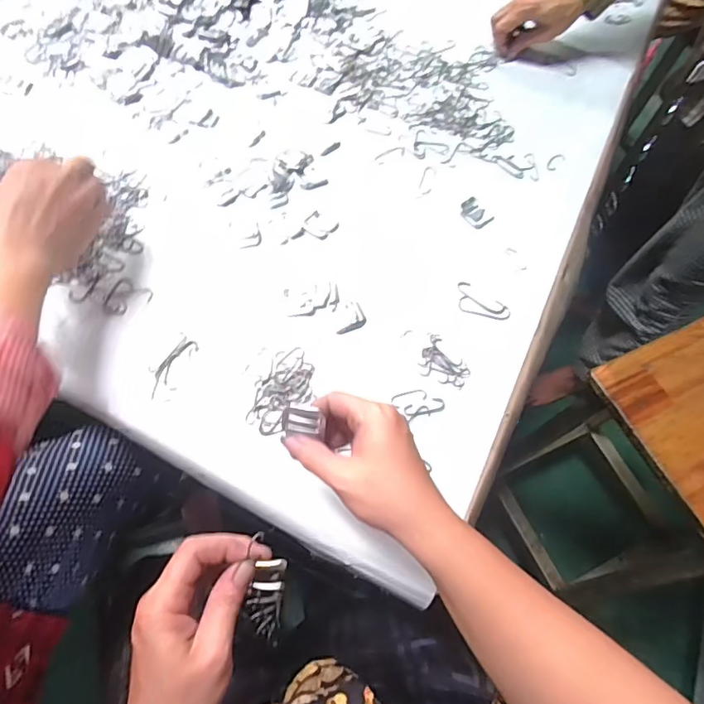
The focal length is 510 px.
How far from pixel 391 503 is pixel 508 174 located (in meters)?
0.454

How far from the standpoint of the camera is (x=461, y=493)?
423 mm

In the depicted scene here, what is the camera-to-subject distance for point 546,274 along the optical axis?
1.772 ft

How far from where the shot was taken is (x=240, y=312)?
1.616 feet

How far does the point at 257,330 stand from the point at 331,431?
0.153 m

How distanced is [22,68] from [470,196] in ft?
1.871

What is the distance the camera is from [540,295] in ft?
1.726

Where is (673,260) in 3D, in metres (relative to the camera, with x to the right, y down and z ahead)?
(0.583, -0.166, 0.931)

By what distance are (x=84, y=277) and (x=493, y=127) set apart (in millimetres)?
505

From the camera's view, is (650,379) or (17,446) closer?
(17,446)

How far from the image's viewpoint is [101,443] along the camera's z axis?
560mm

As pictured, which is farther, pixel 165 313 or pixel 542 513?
pixel 542 513

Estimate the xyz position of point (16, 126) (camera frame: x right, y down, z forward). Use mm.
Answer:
(-383, -258, 586)

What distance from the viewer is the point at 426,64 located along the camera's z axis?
0.697 meters

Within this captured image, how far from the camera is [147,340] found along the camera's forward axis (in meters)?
0.470

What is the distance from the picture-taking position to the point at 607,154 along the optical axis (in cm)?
64.5

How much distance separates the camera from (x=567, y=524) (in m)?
1.239

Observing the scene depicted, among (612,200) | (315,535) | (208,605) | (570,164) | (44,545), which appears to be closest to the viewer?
(208,605)

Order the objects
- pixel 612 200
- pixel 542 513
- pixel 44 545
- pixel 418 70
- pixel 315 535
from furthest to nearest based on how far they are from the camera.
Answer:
1. pixel 542 513
2. pixel 612 200
3. pixel 418 70
4. pixel 44 545
5. pixel 315 535

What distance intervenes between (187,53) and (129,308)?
377mm

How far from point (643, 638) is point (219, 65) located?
135.4 cm

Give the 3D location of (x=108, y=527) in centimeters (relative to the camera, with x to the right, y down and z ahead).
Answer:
(-26.0, 18.7, 54.8)

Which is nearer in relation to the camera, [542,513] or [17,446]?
[17,446]
